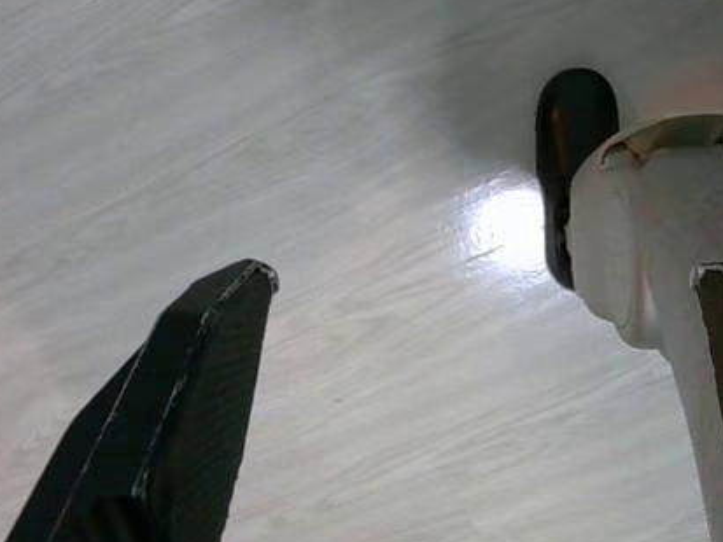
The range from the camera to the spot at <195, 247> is 66.8 centimetres.
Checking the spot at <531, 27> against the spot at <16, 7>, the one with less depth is the spot at <531, 27>.
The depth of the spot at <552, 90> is 56.3 centimetres.
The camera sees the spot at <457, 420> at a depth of 68.4 centimetres.
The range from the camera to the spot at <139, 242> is 67.9 centimetres.
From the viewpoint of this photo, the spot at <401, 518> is 72.0 centimetres away.
